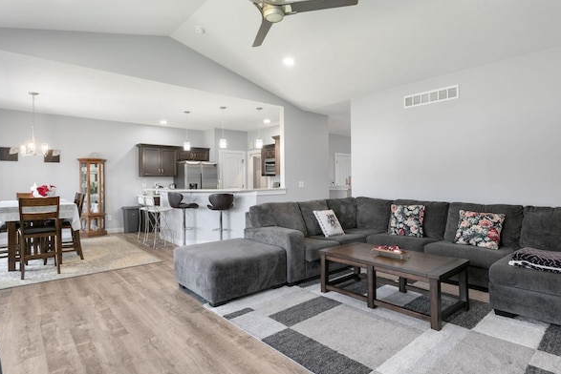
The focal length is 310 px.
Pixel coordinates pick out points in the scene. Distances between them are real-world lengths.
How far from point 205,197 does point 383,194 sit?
3.05 metres

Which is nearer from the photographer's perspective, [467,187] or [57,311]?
[57,311]

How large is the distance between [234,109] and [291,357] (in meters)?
5.17

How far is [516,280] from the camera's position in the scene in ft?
8.34

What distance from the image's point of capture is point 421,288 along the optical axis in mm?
3140

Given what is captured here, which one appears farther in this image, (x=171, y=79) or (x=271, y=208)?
(x=171, y=79)

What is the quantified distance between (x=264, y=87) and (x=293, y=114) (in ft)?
2.80

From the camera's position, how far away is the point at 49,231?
13.5 feet

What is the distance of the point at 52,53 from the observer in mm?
3793

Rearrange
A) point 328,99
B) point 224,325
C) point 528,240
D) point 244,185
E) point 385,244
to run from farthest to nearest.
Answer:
point 244,185, point 328,99, point 385,244, point 528,240, point 224,325

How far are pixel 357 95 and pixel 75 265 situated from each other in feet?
16.9

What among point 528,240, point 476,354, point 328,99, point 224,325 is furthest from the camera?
point 328,99

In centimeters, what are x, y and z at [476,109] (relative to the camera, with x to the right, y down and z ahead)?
(255, -101, 409)

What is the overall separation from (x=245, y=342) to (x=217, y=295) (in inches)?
26.9

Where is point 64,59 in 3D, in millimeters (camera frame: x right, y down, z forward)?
(-2686, -1586, 3868)

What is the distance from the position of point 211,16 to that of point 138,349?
3925mm

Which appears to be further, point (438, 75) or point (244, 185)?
point (244, 185)

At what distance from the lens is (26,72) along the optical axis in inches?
165

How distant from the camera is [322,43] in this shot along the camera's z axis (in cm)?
423

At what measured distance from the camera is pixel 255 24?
4.05m

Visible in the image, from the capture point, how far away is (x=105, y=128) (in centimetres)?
733

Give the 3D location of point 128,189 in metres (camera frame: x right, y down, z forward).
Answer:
(-3.75, 0.06, 7.68)

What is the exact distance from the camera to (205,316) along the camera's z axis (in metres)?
2.71
